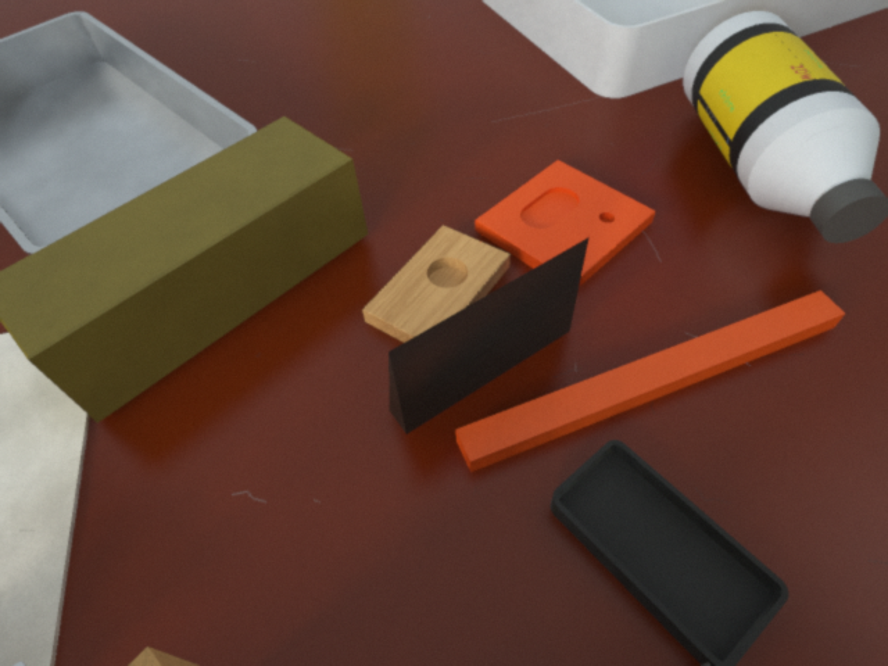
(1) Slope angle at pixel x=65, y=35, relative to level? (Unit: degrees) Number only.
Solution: 90
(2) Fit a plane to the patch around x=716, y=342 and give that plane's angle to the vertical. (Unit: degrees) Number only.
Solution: 90
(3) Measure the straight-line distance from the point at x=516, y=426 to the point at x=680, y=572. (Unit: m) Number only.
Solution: 0.082
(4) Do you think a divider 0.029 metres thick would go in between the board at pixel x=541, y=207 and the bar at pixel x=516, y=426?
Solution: Yes.
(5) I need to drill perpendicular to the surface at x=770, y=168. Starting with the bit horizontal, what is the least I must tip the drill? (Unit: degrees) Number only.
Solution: 8
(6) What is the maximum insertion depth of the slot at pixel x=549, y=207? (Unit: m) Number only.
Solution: 0.003
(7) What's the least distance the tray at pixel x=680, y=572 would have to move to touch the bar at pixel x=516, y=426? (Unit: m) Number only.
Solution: 0.014
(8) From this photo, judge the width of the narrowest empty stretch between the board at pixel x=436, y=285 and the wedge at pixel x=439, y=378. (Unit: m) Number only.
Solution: 0.012
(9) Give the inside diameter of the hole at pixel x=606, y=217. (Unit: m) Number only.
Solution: 0.009
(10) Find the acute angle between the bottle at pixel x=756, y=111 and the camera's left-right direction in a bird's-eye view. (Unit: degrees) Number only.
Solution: 85
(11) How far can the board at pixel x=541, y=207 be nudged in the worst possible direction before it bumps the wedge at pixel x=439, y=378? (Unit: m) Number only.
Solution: 0.018
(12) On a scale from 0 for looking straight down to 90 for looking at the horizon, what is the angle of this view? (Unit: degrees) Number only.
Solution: 37
